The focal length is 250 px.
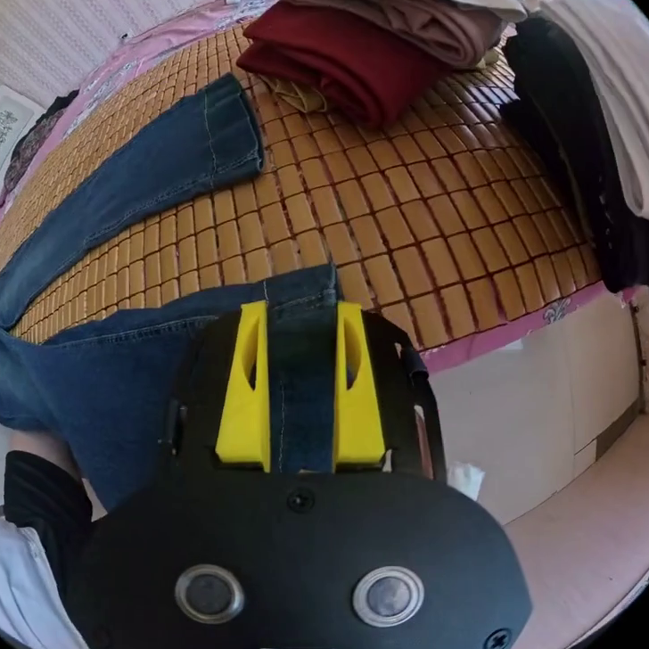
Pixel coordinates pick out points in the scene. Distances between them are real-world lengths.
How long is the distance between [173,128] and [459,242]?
1.349 feet

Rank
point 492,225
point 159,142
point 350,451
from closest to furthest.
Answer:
point 350,451
point 492,225
point 159,142

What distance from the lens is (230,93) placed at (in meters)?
0.254

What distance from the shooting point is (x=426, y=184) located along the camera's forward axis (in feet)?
0.659

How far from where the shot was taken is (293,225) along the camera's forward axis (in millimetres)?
220

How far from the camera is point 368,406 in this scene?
0.073 m

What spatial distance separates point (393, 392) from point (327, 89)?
0.862 ft

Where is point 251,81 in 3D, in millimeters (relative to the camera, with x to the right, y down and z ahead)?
(-106, -378, 265)

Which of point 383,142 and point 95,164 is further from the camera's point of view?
point 95,164

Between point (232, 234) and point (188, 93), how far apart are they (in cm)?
36.3

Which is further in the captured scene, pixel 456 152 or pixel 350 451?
pixel 456 152

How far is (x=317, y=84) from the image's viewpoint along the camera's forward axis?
0.612 feet

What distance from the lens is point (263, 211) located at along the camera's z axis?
0.227 metres

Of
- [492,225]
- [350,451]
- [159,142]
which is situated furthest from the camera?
[159,142]

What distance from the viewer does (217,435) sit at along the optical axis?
6.3cm

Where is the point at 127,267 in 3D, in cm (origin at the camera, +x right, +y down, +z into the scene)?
(-24.1, -6.6, 24.2)

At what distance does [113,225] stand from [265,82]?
0.307 metres

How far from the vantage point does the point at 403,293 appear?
0.639ft

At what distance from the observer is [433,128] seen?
20.6 centimetres

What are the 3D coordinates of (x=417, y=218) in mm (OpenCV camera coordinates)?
(83, -90, 199)

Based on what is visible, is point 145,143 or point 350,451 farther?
point 145,143

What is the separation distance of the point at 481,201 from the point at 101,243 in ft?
1.549

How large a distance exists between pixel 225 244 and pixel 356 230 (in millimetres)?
129
